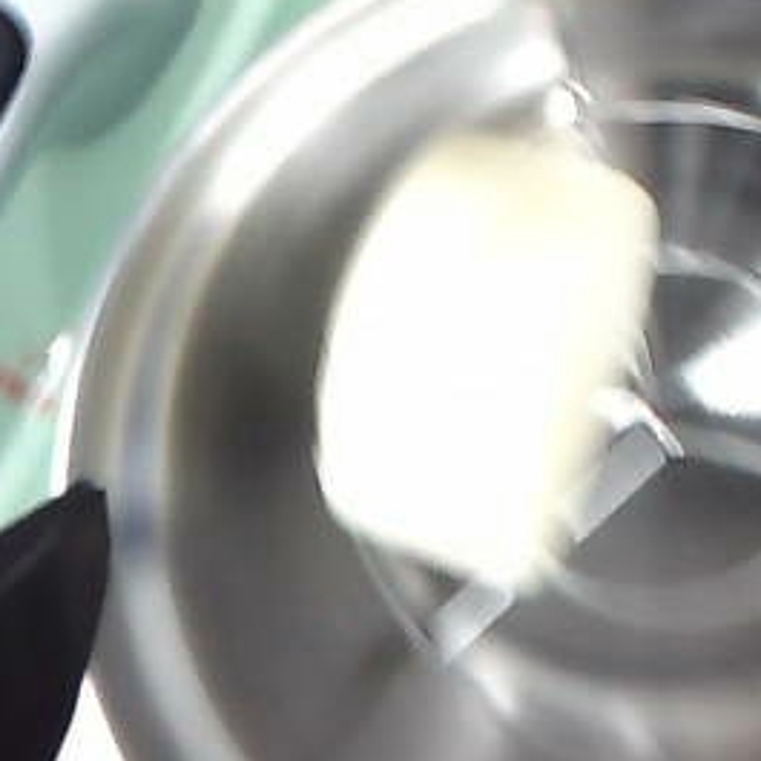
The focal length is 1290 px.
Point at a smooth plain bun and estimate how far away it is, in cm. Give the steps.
Pixel: (481, 346)
Endpoints: (396, 550), (564, 131)
Size in pixels = √((564 − 396)² + (550 − 131)²) = 451 px
Real size ≈ 6.6 cm
Distance = focal length × real size / size in pixels = 1290 × 6.6 / 451 = 18.9 cm
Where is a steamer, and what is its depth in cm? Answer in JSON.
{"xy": [682, 420], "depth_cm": 20.3}
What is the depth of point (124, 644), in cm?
16.5
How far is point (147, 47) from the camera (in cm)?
20.0
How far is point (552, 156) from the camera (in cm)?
18.0
